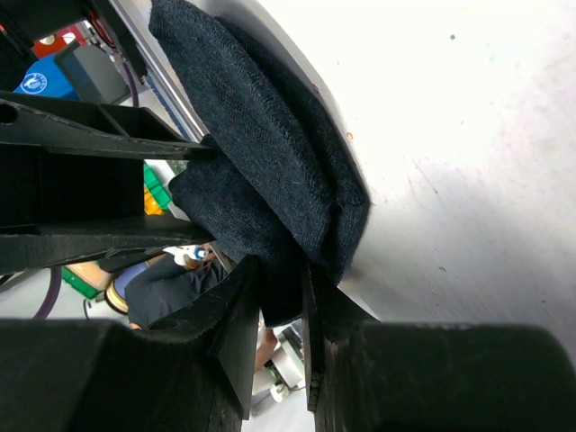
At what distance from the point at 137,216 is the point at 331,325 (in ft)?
0.436

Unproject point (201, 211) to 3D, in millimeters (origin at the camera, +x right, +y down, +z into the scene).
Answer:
(-38, -1, 142)

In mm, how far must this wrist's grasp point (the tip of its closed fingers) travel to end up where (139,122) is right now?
108

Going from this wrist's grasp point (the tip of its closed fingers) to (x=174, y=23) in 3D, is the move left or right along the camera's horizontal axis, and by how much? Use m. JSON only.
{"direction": "left", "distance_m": 0.027}

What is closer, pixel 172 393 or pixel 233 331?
pixel 172 393

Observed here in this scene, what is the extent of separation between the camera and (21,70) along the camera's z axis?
30.2cm

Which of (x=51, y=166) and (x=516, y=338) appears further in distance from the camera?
(x=51, y=166)

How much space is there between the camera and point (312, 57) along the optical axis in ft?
0.203

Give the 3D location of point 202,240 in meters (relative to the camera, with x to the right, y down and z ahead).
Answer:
(-0.037, 0.011, 0.143)

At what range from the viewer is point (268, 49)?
0.075 meters

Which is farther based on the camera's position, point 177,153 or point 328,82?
point 177,153

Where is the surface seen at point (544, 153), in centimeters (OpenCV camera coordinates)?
(2.5, -0.6, 3.5)

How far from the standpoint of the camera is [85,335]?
0.109ft

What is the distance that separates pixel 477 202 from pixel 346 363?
30 millimetres

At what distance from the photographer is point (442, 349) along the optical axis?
0.032 metres

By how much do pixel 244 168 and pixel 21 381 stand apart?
8.9cm

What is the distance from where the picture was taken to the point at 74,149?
0.455 feet

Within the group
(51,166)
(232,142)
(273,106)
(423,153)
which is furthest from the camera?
(51,166)

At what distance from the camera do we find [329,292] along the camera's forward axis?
97 millimetres

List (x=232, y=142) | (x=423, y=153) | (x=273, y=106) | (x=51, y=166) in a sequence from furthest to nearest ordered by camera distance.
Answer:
(x=51, y=166) → (x=232, y=142) → (x=273, y=106) → (x=423, y=153)

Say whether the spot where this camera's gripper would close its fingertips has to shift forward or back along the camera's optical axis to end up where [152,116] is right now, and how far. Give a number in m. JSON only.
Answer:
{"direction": "forward", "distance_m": 0.029}

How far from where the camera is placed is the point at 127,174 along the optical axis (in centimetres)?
19.3

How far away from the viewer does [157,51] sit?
0.218 meters

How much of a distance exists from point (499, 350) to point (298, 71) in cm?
5.8

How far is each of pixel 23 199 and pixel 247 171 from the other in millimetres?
114

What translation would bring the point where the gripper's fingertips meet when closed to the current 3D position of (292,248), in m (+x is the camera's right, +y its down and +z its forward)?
(0.004, -0.006, -0.019)

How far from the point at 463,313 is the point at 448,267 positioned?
0.013m
